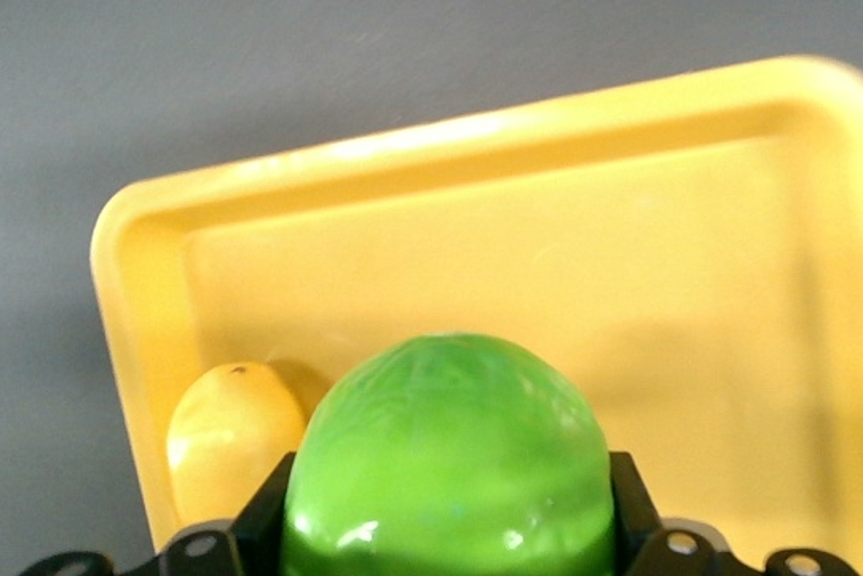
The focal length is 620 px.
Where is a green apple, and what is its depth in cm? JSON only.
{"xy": [447, 512], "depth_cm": 10.3}
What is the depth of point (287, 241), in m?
0.288
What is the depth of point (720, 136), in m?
0.230
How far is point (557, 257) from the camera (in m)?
0.257
